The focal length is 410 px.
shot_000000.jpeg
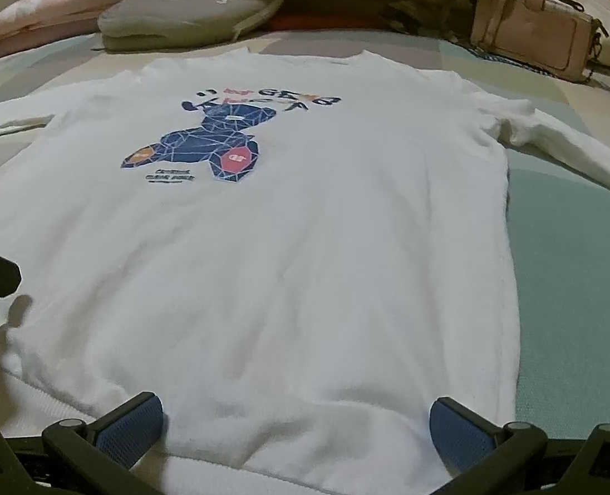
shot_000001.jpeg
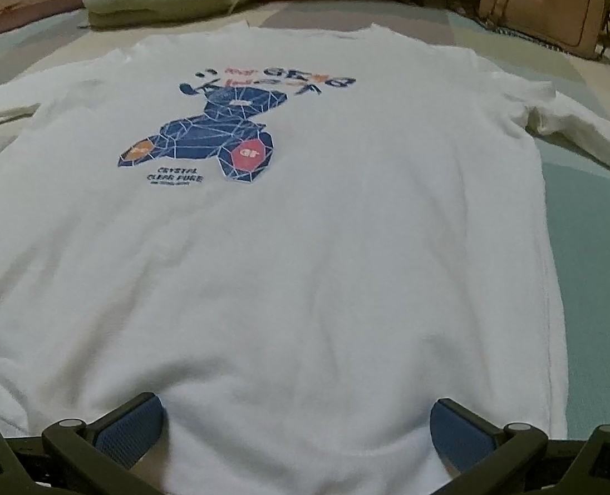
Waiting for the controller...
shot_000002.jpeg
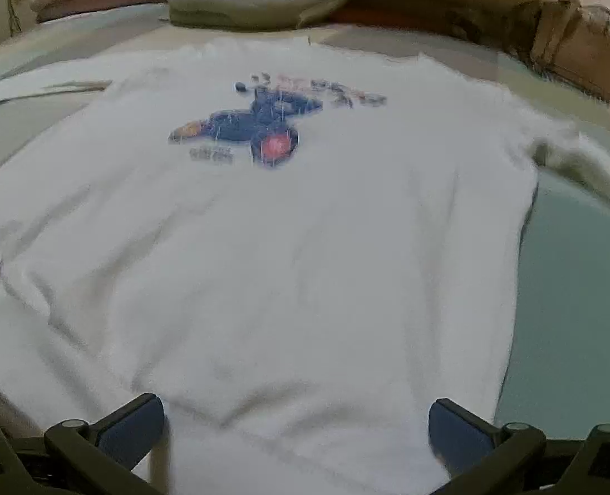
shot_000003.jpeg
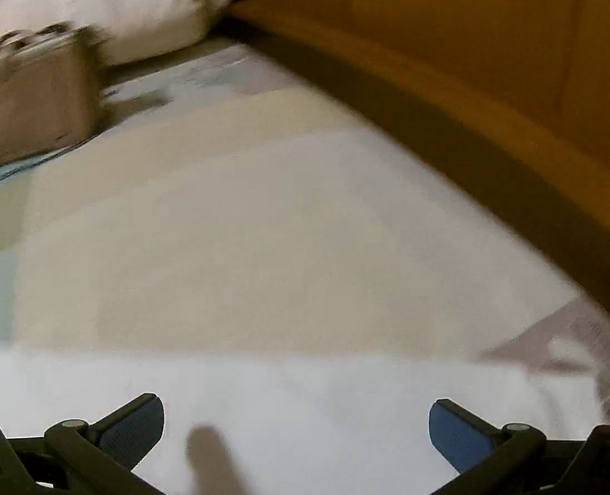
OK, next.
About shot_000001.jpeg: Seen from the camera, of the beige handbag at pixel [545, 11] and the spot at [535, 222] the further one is the beige handbag at pixel [545, 11].
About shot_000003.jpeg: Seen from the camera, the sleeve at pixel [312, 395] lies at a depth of 17.3 centimetres.
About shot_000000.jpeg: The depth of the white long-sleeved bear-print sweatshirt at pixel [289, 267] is 19.5 centimetres.
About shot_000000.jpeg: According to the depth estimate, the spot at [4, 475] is 4.9 centimetres from the camera.
